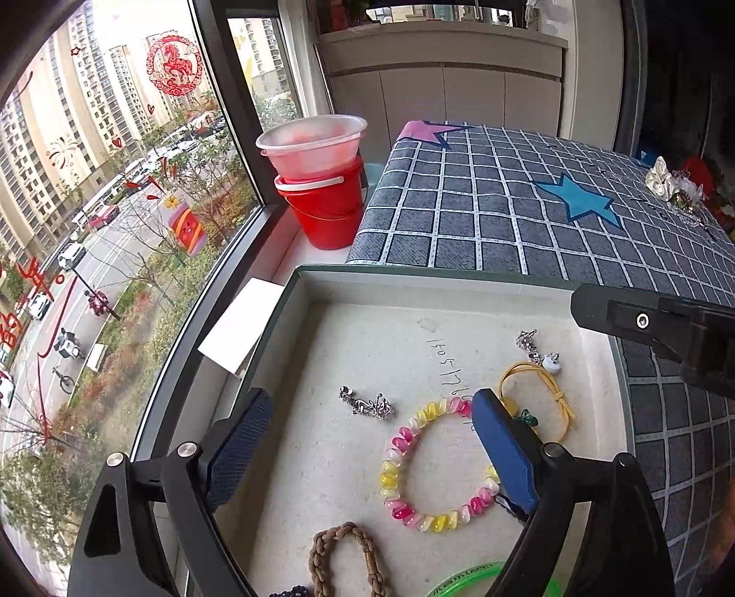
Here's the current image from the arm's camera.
<question>Compare the depth of the tray at x=459, y=280 and the surface at x=561, y=153. Which is farther? Tell me briefly.</question>
<answer>That would be the surface at x=561, y=153.</answer>
<question>Please compute the straight-line distance between the surface at x=323, y=278 and the tray at x=459, y=280. Tell me briefly.</question>
<answer>That's roughly 9.0 cm.</answer>
<question>How far from the camera would you say the surface at x=465, y=465 is? Tell me briefly.</question>
<answer>It's about 12.6 cm away.</answer>
<question>Does the gap between the lens and the surface at x=462, y=370 exceed 7 cm?</question>
<answer>yes</answer>
<question>Tell me how far it is between the surface at x=465, y=465 and the surface at x=230, y=368. Tell me briefly.</question>
<answer>roughly 65.1 cm</answer>
